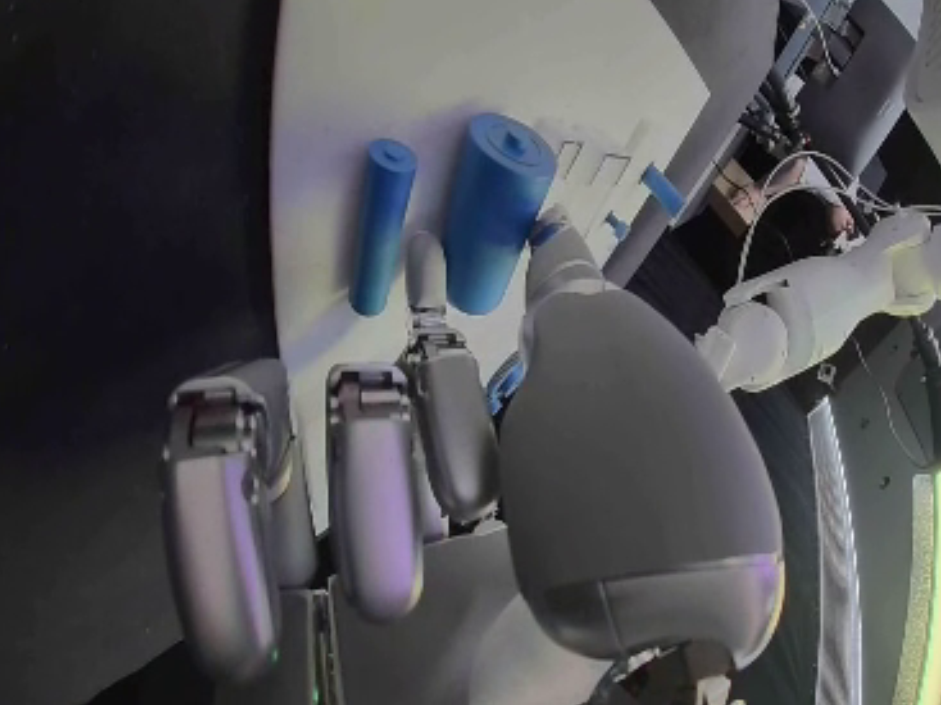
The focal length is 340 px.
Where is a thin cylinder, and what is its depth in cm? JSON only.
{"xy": [385, 224], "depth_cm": 9.5}
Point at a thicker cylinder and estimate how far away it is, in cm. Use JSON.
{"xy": [496, 211], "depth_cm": 10.9}
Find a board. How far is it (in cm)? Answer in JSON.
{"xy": [408, 1], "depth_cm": 6.8}
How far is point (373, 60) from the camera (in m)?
0.072
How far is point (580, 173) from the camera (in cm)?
16.0
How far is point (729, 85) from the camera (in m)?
0.339
